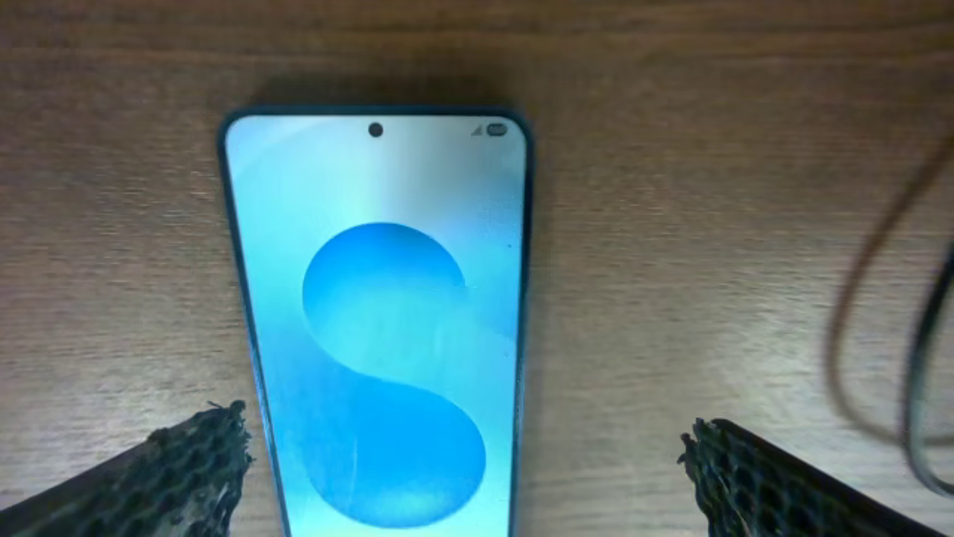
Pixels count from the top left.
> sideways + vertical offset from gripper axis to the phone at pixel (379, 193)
2.4 centimeters left and 3.6 centimeters up
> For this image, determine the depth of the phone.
12.2 centimeters
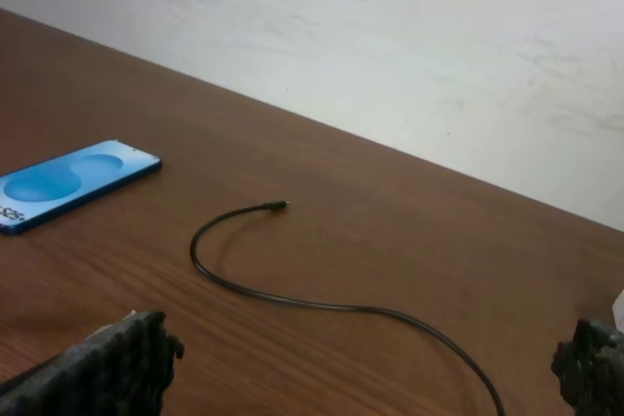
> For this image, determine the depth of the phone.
35.4 centimeters
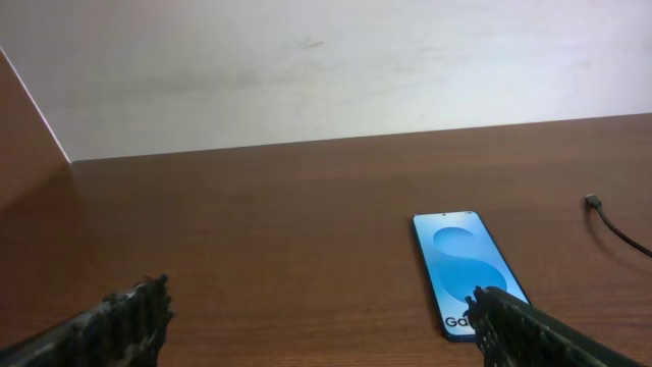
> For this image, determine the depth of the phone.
32.5 centimeters
